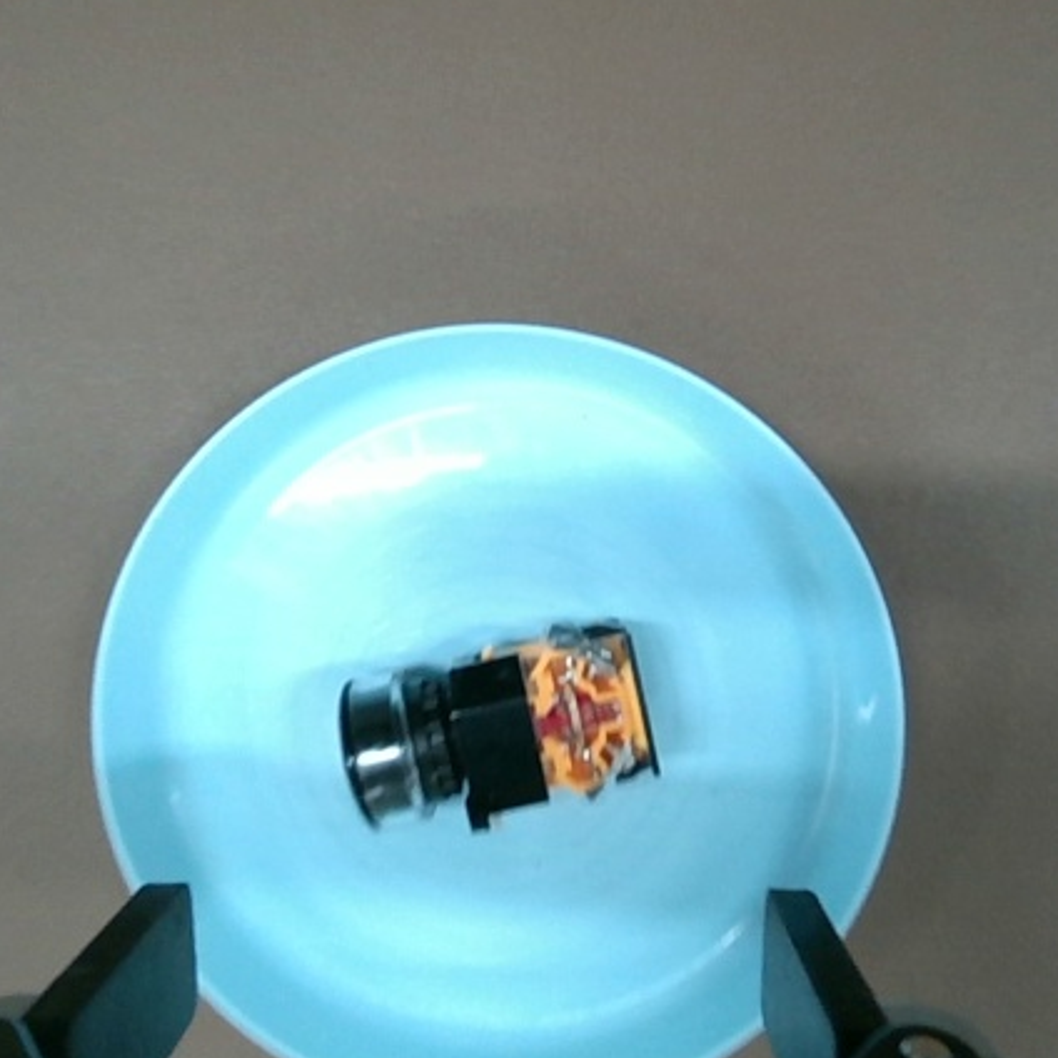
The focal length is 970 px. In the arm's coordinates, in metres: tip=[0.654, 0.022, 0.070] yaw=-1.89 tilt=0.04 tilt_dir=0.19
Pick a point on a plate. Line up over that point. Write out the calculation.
Plate: pixel (732, 542)
Where the gripper would land: (504, 814)
Error right in the image: about 0.055 m
Error up in the image: about 0.067 m
Image right, in the arm's axes = (cos(yaw), sin(yaw)) = (cos(-1.89), sin(-1.89)) = (-0.314, -0.949)
Image up, in the arm's axes = (-sin(yaw), cos(yaw)) = (0.949, -0.314)
Move = error right * image right + error up * image up = 0.055 * (-0.314, -0.949) + 0.067 * (0.949, -0.314) = (0.046, -0.073) m
Target = tip + move = (0.654, 0.022) + (0.046, -0.073) = (0.700, -0.051) m
Length of the move = sqrt(0.046^2 + (-0.073)^2) = 0.086 m
Lined up already (within 0.02 m)? 0.086 >= 0.02, so no
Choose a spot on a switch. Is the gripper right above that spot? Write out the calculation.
Switch: pixel (527, 734)
Where the gripper would land: (504, 814)
Error right in the image: about 0.007 m
Error up in the image: about 0.026 m
Image right, in the arm's axes = (cos(yaw), sin(yaw)) = (cos(-1.89), sin(-1.89)) = (-0.314, -0.949)
Image up, in the arm's axes = (-sin(yaw), cos(yaw)) = (0.949, -0.314)
Move = error right * image right + error up * image up = 0.007 * (-0.314, -0.949) + 0.026 * (0.949, -0.314) = (0.022, -0.015) m
Target = tip + move = (0.654, 0.022) + (0.022, -0.015) = (0.676, 0.007) m
Length of the move = sqrt(0.022^2 + (-0.015)^2) = 0.027 m
Lined up (within 0.02 m)? 0.027 >= 0.02, so no
